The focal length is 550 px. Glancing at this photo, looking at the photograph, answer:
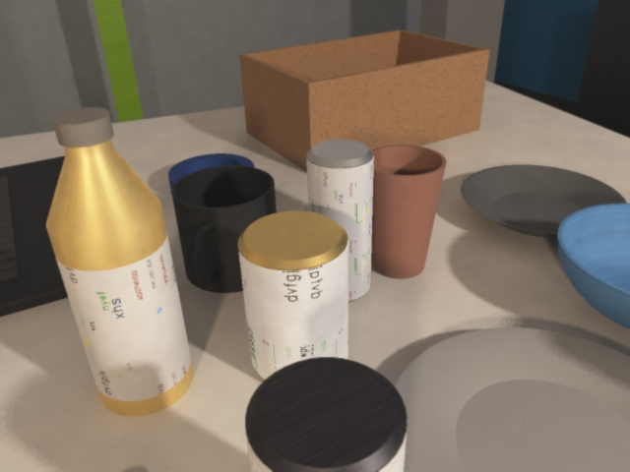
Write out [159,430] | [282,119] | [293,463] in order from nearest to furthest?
[293,463], [159,430], [282,119]

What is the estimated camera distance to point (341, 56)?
890 mm

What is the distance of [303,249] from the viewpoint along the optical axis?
352 mm

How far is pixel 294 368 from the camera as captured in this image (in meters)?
0.24

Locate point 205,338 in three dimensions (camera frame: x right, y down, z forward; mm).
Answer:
(-89, 83, 447)

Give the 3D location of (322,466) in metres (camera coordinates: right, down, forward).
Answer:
(0.003, 0.083, 0.200)

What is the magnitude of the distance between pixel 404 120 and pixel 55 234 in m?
0.55

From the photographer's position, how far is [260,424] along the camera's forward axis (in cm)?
21.7

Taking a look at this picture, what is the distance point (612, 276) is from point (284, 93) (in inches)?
17.27

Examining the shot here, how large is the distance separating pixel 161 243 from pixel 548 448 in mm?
271

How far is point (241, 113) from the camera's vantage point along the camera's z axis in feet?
3.13

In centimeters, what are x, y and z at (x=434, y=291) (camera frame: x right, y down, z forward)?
(10.7, 5.0, 49.3)

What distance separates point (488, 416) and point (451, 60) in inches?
21.22

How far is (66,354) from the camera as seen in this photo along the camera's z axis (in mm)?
436

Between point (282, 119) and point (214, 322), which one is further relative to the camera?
point (282, 119)

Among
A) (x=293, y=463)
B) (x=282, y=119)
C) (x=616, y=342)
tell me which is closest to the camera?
(x=293, y=463)

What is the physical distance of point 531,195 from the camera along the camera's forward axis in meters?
0.64

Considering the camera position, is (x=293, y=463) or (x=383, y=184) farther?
(x=383, y=184)

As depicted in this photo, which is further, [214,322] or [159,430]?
[214,322]

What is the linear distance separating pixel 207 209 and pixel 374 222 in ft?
0.48

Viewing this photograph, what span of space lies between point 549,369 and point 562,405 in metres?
0.03

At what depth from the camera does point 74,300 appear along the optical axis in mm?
337

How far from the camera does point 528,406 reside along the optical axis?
371 mm
